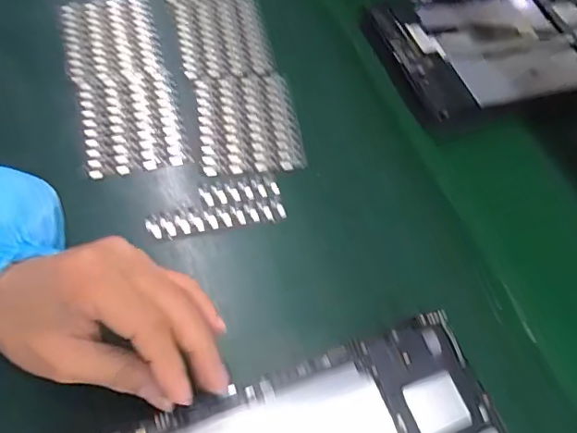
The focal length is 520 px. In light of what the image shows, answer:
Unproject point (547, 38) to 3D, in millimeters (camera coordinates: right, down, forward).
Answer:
(251, -172, 501)

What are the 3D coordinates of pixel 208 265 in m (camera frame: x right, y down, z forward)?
(-0.057, 0.035, 0.368)

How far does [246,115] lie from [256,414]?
0.803 ft

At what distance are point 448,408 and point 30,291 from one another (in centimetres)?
23.7

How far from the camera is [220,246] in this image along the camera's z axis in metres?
0.373

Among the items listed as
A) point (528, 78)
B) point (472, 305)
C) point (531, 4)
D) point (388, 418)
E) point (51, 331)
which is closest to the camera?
point (51, 331)

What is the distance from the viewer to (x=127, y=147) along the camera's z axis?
1.338 feet

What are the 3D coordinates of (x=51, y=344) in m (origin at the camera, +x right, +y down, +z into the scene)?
(-0.113, 0.061, 0.246)

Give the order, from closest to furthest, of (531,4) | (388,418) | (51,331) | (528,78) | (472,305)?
(51,331) < (388,418) < (472,305) < (528,78) < (531,4)

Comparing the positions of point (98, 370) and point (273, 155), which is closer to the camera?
point (98, 370)

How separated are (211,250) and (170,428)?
4.97 inches

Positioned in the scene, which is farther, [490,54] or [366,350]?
[490,54]

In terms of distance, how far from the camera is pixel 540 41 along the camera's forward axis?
498 millimetres

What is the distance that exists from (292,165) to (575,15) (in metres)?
0.350

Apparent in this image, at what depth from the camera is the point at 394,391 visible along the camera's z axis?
0.303m

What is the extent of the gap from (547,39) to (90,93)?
429 mm

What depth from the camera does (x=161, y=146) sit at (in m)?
0.411

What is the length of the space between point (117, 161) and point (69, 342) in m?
0.187

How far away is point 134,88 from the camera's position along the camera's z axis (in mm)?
437

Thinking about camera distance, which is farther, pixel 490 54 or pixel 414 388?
pixel 490 54

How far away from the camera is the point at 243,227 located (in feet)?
1.245

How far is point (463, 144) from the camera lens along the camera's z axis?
0.452m

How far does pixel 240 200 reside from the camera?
0.391 metres
